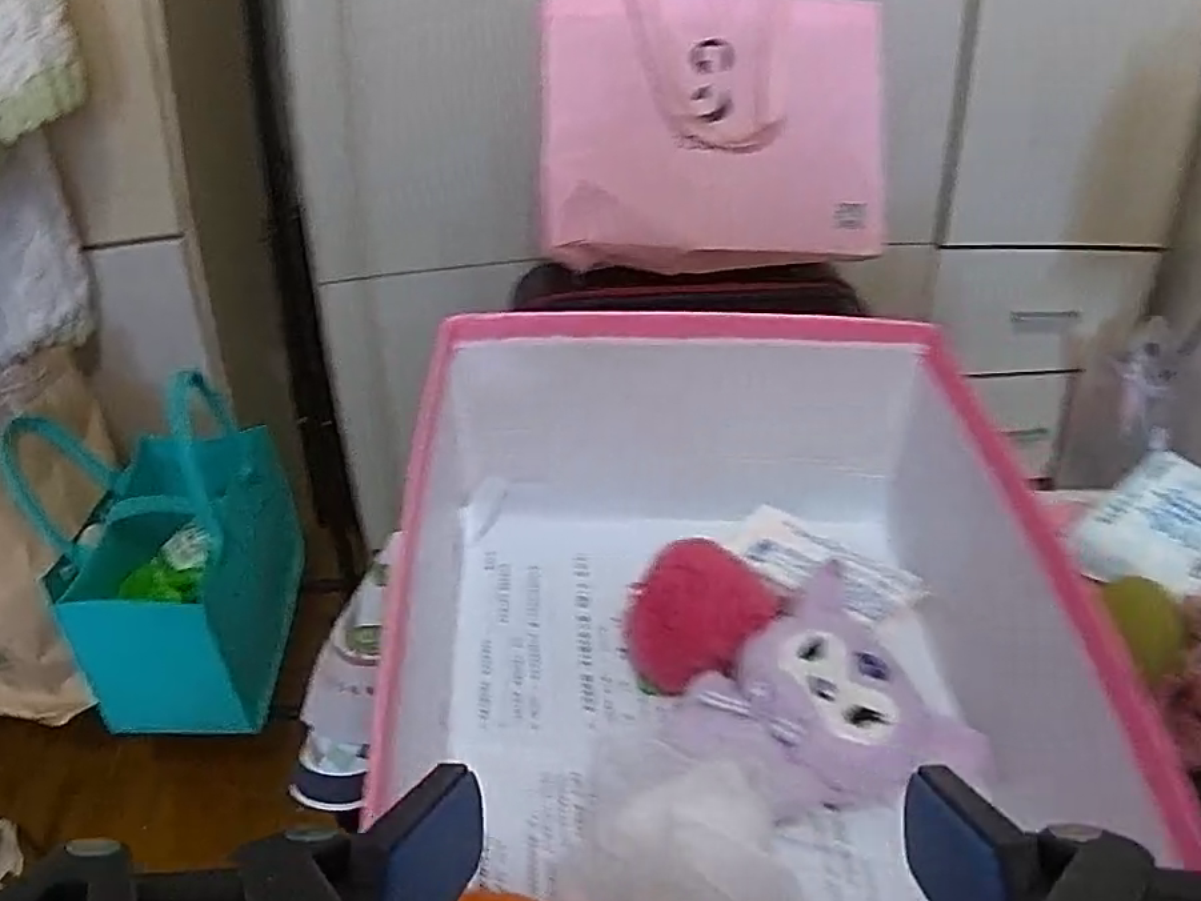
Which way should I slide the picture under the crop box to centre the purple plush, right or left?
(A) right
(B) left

B

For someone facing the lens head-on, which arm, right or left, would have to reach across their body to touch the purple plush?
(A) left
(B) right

B

